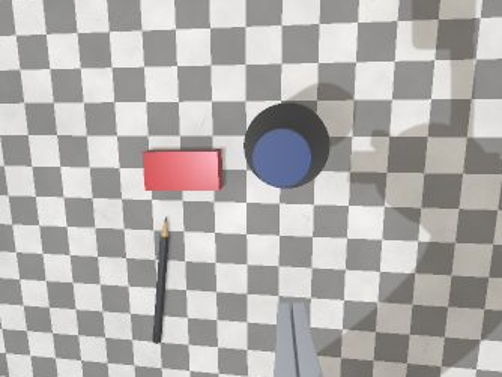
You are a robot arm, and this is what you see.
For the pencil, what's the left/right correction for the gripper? 10.4 centimetres left
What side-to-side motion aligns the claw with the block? 7.6 centimetres left
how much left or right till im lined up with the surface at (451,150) 16.7 centimetres right
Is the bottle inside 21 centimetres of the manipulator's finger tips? Yes
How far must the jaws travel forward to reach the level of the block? About 24.7 centimetres
